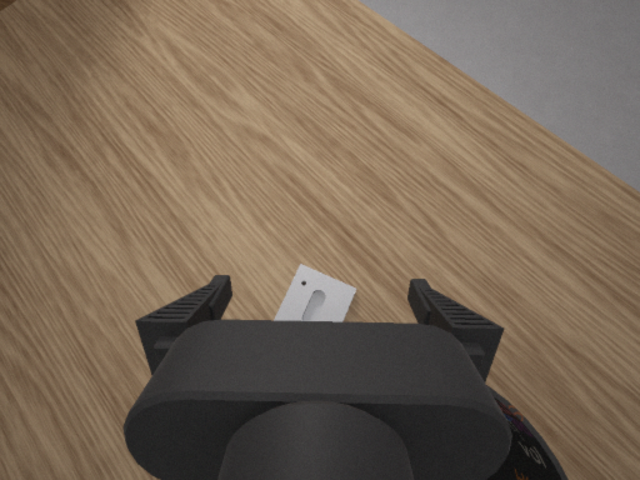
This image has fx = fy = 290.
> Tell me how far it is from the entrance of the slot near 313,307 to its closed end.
1.1 centimeters
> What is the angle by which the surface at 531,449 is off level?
86 degrees
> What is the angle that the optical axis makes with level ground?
74 degrees
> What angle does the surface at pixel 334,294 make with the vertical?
90 degrees
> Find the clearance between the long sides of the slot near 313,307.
1.9 centimeters
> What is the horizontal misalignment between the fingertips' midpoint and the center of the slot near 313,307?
2.6 centimeters
